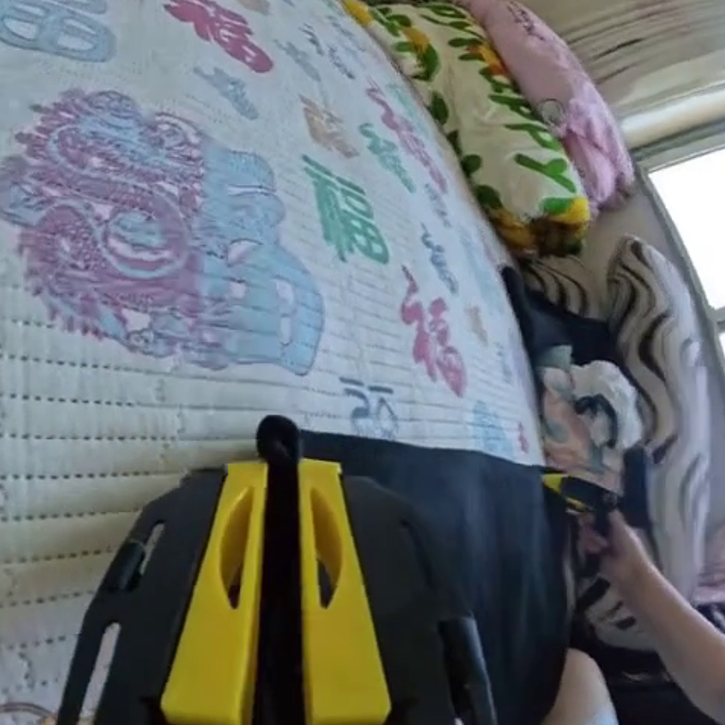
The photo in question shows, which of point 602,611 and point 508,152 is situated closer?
point 602,611

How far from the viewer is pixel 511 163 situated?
104.4 cm

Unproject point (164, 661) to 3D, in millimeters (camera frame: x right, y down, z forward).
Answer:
(-32, 49, 53)

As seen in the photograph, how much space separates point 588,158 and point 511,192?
0.39 meters

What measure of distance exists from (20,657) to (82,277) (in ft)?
0.48

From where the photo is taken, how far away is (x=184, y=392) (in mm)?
172

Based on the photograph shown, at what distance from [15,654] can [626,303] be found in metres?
1.28

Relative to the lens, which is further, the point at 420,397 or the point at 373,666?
the point at 420,397

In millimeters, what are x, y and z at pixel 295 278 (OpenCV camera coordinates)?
(-41, -54, 270)

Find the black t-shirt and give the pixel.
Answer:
[474, 560]

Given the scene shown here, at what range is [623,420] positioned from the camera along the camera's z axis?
2.489 ft

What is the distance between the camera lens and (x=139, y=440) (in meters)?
0.15

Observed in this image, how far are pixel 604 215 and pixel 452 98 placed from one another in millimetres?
700

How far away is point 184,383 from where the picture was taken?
17.4 centimetres

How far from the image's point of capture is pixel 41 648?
8.8cm

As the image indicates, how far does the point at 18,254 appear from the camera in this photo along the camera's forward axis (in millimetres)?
129

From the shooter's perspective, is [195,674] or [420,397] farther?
[420,397]

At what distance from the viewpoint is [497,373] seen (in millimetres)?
599
